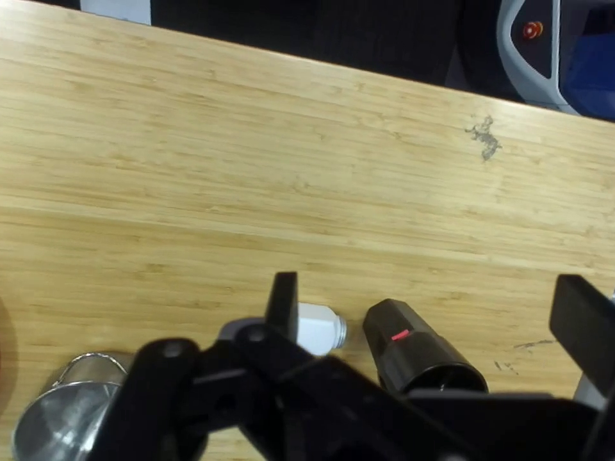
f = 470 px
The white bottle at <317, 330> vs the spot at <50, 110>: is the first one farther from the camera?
Yep.
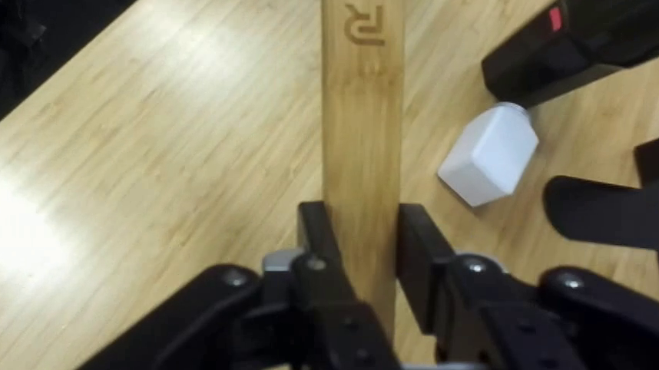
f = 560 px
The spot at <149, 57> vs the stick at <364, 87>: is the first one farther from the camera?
Yep.
